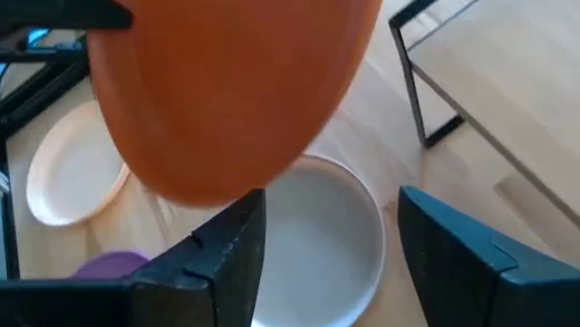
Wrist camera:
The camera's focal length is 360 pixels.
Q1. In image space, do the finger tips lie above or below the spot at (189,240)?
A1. Above.

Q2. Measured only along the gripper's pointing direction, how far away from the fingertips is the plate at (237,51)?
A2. Approx. 0.084 m.

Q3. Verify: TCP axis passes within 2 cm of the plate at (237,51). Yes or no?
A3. No.

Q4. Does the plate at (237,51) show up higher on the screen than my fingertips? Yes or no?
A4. Yes.

